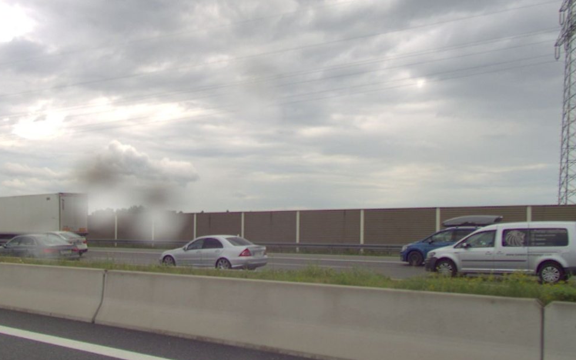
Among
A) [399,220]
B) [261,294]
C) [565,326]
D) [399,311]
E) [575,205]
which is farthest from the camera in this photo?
[399,220]

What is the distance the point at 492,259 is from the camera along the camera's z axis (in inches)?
758

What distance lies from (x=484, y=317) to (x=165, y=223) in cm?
4618

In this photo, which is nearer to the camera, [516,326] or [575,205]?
[516,326]

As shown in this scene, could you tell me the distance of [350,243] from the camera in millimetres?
40608

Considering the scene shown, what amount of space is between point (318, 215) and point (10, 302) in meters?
33.2

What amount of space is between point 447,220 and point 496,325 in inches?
1285

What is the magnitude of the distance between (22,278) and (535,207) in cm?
3099

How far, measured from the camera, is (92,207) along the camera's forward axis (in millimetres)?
40199

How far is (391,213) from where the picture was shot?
3919 centimetres

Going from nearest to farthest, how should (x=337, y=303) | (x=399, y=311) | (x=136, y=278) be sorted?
(x=399, y=311), (x=337, y=303), (x=136, y=278)

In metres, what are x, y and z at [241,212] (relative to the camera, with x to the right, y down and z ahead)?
(-3.63, 2.46, 45.57)

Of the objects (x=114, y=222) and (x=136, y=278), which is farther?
(x=114, y=222)

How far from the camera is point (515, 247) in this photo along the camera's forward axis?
62.4 ft

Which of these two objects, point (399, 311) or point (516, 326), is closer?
point (516, 326)

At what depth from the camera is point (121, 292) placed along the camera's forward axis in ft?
27.4

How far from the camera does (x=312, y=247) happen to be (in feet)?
131

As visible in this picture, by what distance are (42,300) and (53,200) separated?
32.2 meters

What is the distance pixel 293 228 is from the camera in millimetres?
43086

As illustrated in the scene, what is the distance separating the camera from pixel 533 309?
5.50 metres

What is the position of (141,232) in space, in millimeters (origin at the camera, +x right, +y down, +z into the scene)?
(-13256, 4608, 51627)

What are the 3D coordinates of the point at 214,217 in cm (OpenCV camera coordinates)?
(-595, 299, 4712)

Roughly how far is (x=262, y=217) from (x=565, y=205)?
1981 cm
